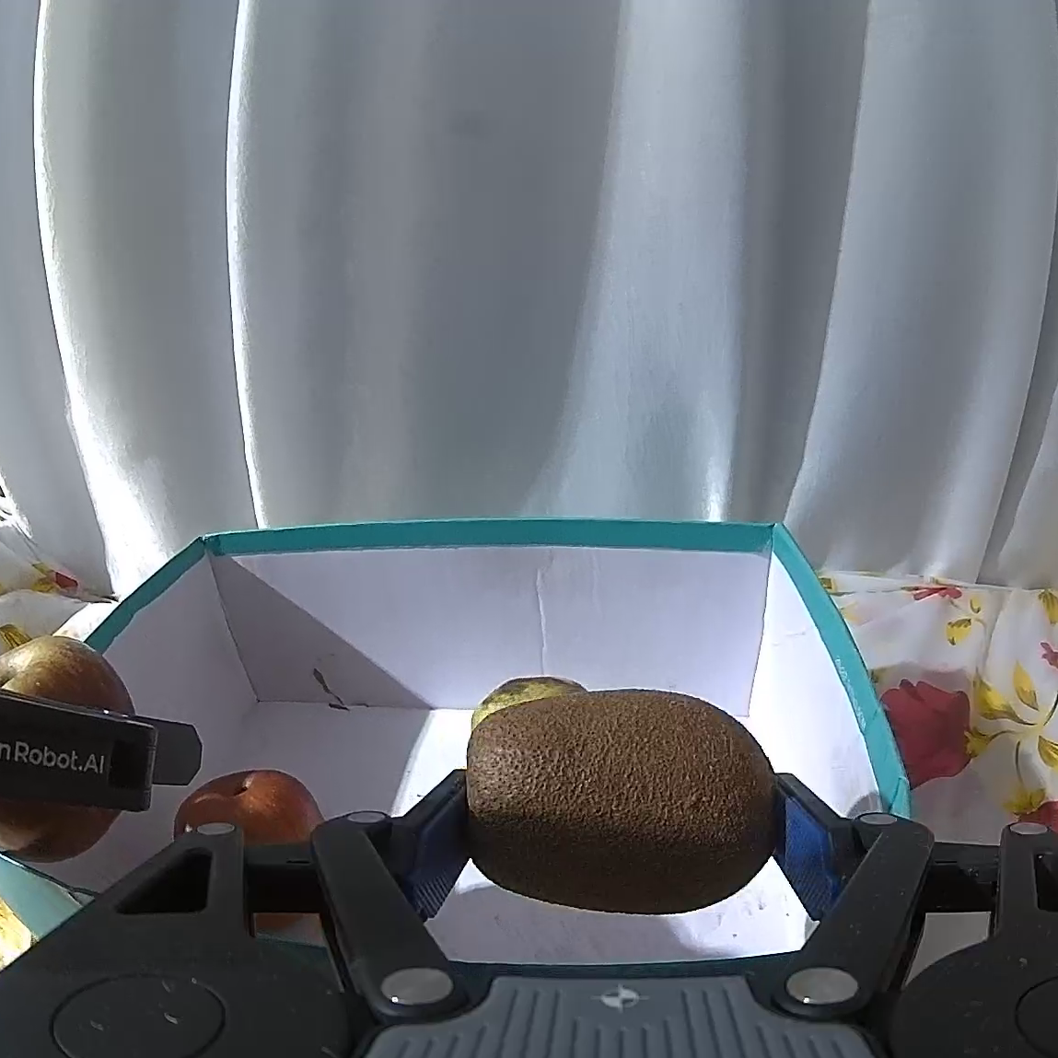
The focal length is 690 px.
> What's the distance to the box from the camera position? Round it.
Along the camera's viewing axis, the box is 13 inches out.
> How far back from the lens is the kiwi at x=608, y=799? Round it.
The kiwi at x=608, y=799 sits 4 inches from the camera.
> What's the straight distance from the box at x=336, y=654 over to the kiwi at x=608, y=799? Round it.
As the crow flies, the box at x=336, y=654 to the kiwi at x=608, y=799 is 10 inches.
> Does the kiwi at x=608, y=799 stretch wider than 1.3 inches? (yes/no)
yes
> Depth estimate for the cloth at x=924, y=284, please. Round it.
In this image, the depth of the cloth at x=924, y=284 is roughly 13 inches.
